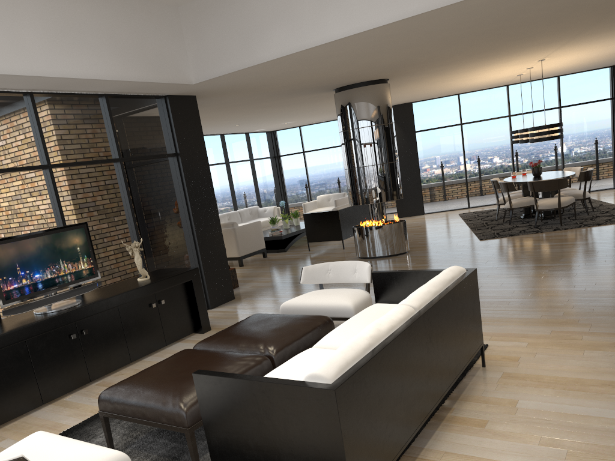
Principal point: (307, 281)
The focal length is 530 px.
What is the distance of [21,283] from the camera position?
4558mm

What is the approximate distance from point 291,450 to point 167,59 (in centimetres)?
485

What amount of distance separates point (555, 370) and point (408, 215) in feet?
32.8

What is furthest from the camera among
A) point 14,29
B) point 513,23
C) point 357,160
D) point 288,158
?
point 288,158

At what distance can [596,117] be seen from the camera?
478 inches

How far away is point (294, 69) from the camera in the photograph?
20.2 ft

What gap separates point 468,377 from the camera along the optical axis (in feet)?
12.4

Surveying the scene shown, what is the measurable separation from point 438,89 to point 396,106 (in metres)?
2.09

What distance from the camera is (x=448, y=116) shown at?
12746 millimetres

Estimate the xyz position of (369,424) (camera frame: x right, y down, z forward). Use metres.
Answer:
(0.27, 0.64, 2.36)

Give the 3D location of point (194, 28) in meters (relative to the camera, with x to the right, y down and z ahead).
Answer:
(-1.24, -2.78, 5.83)

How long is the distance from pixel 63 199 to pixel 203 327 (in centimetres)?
196

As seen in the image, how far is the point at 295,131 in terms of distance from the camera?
14.7m

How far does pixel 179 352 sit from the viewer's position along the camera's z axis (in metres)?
3.85

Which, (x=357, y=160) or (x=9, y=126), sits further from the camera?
(x=357, y=160)

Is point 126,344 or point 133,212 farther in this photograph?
point 133,212

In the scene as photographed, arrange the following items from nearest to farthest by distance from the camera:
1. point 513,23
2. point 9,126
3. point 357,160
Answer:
point 9,126 < point 513,23 < point 357,160

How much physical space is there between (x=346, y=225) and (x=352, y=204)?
1.52 metres

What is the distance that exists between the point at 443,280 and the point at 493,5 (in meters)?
2.81

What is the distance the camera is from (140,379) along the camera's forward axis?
340cm

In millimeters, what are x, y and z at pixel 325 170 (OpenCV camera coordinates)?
(511, -3084, 14790)

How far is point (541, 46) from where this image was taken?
7.39 m

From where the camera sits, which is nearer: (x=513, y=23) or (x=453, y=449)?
(x=453, y=449)
